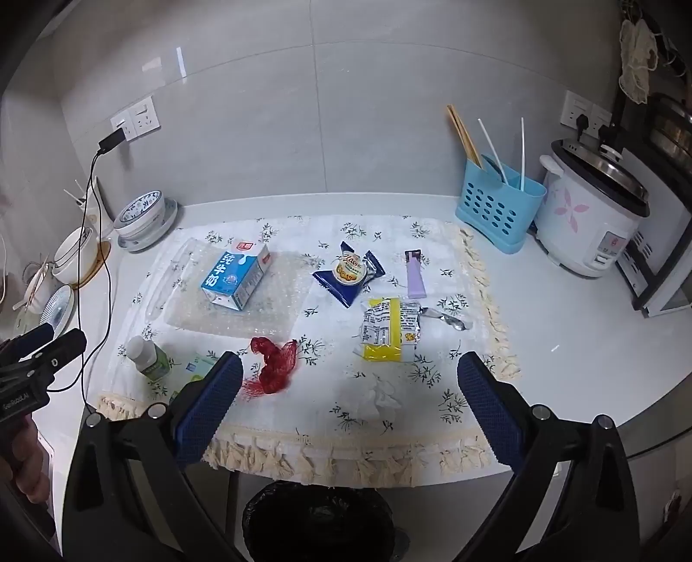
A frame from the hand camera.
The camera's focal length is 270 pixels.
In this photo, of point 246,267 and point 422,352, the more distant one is point 246,267.
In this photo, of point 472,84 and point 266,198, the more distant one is point 266,198.
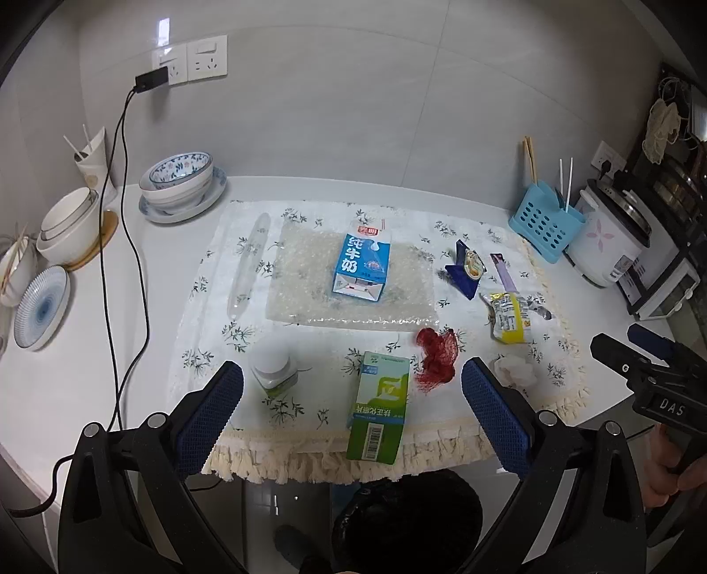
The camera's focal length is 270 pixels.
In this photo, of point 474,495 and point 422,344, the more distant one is point 474,495.
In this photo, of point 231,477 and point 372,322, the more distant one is point 372,322.
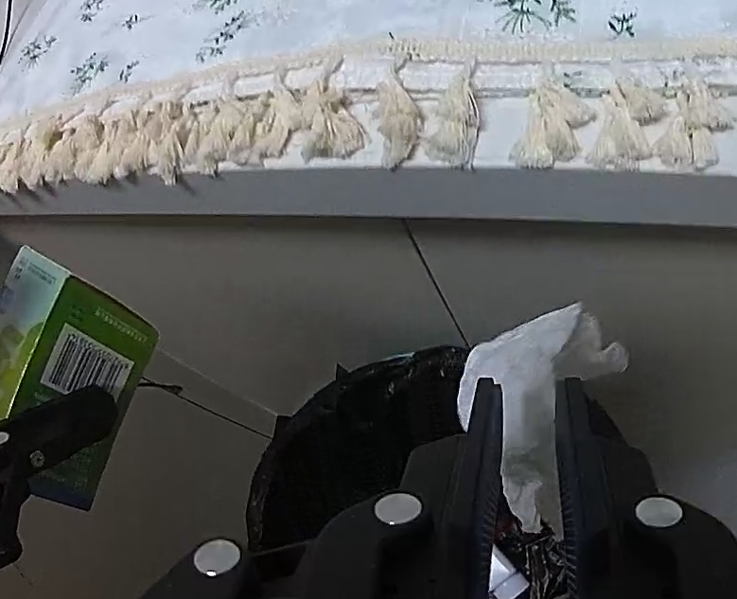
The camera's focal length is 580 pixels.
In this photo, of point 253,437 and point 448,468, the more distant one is point 253,437.
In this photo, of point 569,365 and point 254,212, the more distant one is point 254,212.
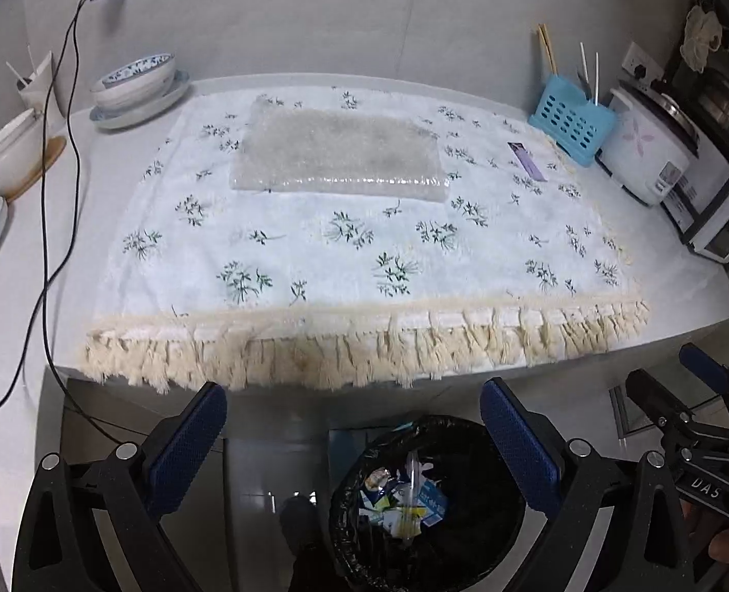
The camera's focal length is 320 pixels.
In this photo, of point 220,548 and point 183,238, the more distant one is point 220,548.
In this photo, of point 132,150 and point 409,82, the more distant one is point 409,82.
